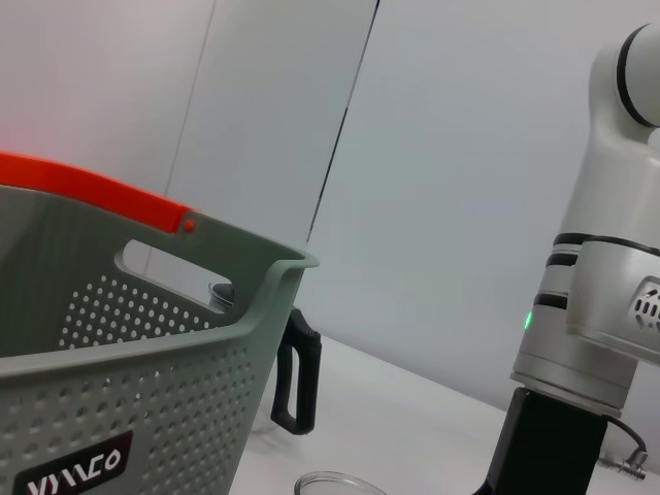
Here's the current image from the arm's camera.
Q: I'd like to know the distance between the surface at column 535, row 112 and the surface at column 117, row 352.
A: About 79.1 centimeters.
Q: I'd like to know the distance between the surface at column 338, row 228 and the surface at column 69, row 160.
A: About 53.6 centimeters.
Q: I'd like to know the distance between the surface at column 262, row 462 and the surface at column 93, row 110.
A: About 32.9 centimeters.
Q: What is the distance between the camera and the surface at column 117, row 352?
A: About 24.2 centimeters.
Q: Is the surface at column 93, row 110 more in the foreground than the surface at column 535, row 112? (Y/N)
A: Y.
